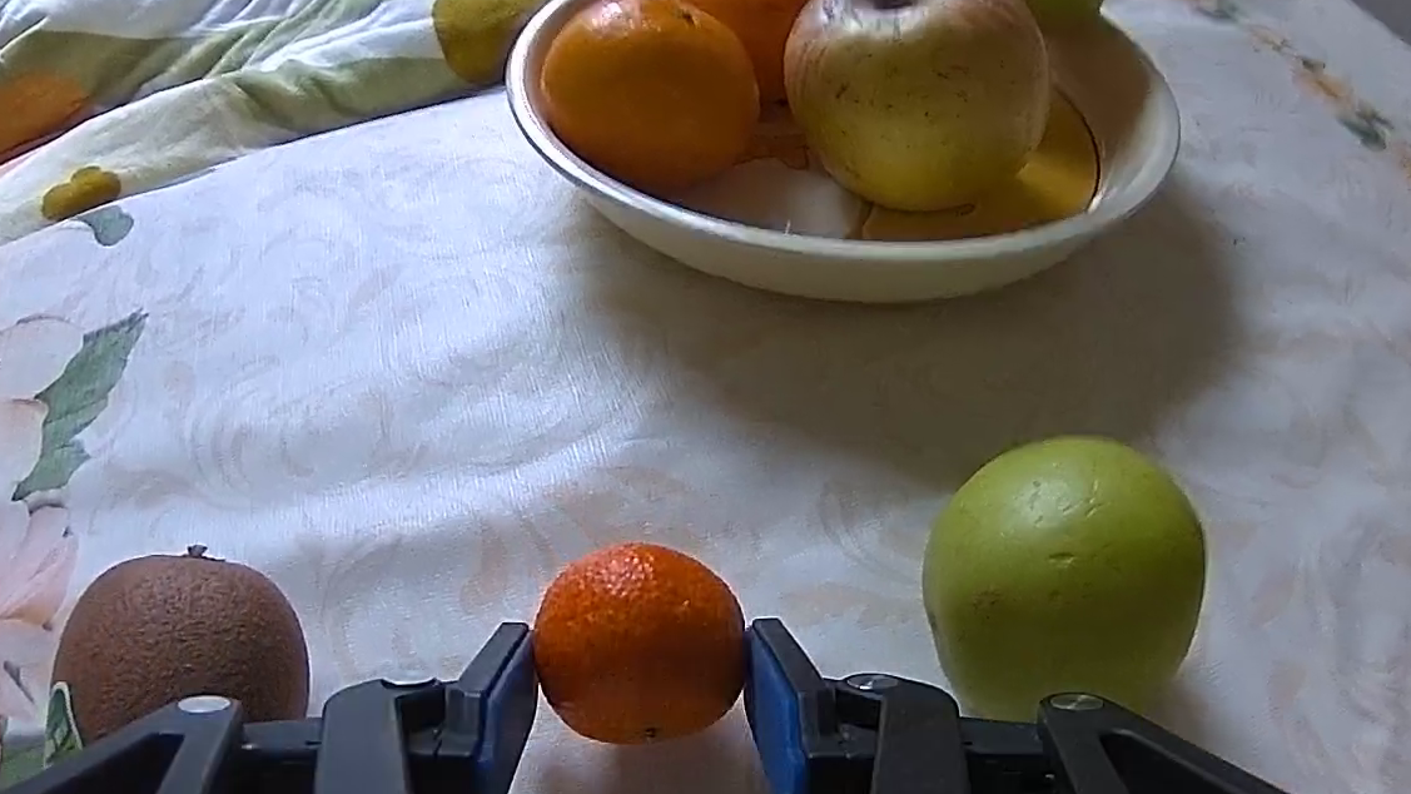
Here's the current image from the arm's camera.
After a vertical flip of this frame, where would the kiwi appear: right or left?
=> left
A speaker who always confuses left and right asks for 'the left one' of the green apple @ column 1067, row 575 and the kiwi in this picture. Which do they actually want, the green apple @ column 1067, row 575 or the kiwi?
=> the green apple
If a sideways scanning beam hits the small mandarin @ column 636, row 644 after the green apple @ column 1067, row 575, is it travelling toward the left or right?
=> left
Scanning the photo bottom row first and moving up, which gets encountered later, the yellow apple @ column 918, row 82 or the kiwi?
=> the yellow apple
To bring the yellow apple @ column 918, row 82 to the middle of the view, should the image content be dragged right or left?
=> left
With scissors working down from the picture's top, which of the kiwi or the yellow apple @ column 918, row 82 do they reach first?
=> the yellow apple
